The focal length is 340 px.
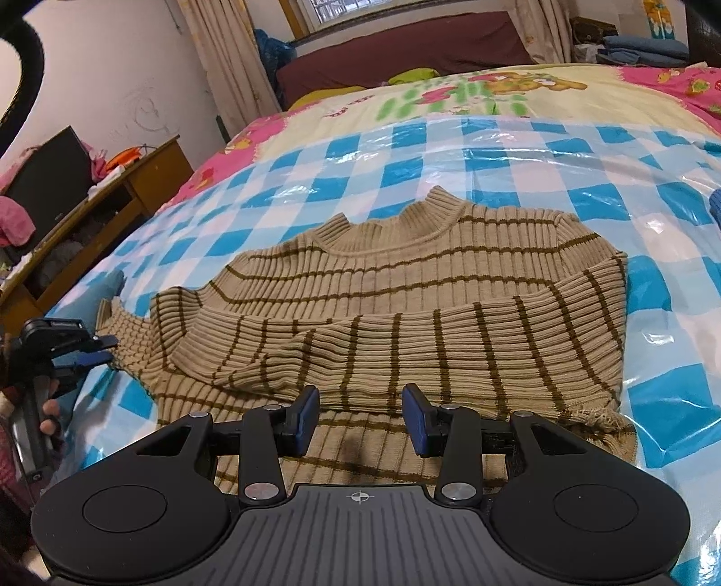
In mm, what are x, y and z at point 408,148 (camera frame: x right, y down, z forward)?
(69, -238, 445)

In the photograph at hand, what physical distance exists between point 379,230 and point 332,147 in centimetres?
29.6

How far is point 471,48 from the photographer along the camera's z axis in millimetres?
1412

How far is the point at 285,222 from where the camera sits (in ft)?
1.39

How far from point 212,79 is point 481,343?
8.429 ft

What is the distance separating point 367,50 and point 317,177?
1.82m

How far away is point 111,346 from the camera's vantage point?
1.042 feet

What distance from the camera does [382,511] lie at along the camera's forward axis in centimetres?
5.2

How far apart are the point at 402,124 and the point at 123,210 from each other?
122.2cm

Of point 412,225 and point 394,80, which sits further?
point 394,80

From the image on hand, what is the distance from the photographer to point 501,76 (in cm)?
71.4

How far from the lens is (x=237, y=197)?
0.53 m

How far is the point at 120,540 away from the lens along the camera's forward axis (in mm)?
35

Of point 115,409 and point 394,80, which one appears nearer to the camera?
point 115,409

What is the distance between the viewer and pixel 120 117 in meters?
1.36

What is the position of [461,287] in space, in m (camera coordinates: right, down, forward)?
(0.069, -0.017, 0.227)

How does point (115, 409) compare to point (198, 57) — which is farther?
point (198, 57)
